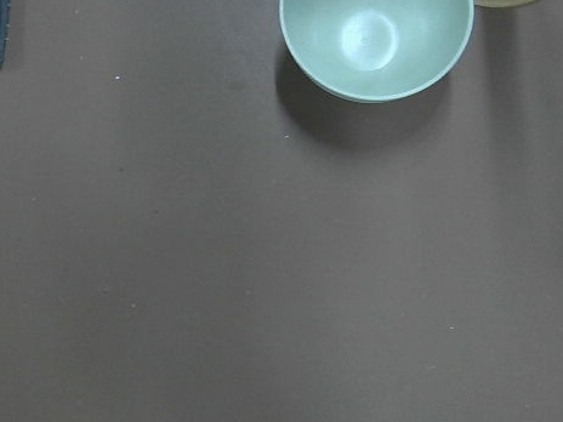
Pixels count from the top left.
> Distance of point (91, 21) from the lens?
Around 44.4 cm
> Taking 30 cm as the threshold, is point (312, 186) beyond it from the camera? True or false?
True
> Point (483, 109) is how far from the camera?
Around 43.0 cm
> Quick one: depth of point (242, 18)?
Around 44.1 cm
> What is the distance between the camera and point (41, 272)?
Around 42.6 cm
> how far away is point (164, 335) from the camera in this shot
Around 41.9 cm
